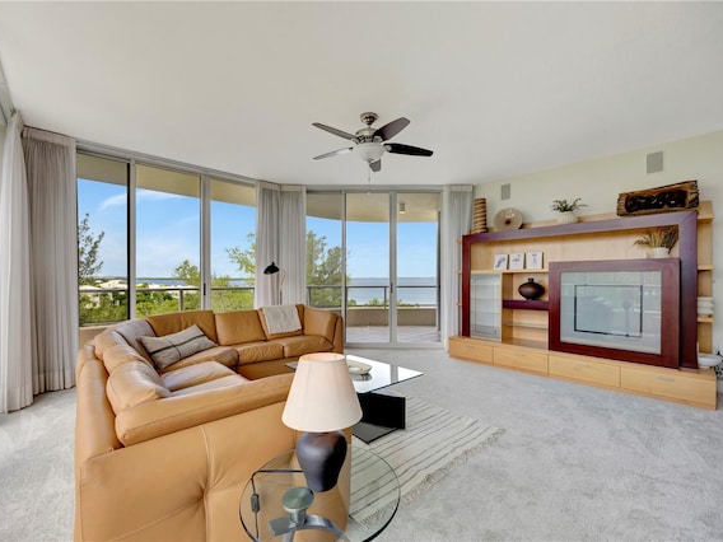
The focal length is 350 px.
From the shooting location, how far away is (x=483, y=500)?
1.84m

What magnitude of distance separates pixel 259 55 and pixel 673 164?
4307mm

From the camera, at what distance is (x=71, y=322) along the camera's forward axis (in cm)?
374

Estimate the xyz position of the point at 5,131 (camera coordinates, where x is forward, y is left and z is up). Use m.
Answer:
(3.31, 3.32, 1.30)

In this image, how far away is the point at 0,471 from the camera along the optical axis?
2.16 meters

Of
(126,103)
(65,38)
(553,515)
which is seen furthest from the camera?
(126,103)

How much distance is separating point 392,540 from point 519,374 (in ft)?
10.4

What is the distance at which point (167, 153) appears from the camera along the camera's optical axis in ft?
13.8

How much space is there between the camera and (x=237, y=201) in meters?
5.48

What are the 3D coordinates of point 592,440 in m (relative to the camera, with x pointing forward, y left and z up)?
(2.48, -1.68, -1.24)

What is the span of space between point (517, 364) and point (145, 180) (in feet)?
17.4

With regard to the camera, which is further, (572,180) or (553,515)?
(572,180)

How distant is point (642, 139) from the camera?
3.60 meters

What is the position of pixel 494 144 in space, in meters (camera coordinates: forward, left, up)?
(3.78, -1.47, 1.39)

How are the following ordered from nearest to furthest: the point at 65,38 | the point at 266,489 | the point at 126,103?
the point at 266,489 → the point at 65,38 → the point at 126,103

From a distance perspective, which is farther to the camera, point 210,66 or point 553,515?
point 210,66

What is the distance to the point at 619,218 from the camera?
3.81m

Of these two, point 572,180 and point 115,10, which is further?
point 572,180

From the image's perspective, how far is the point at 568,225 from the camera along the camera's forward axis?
13.5ft

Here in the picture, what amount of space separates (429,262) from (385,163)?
1.97 m

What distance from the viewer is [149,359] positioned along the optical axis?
3.04 meters

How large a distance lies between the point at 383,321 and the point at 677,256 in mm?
3898

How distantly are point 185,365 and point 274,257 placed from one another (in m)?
2.69
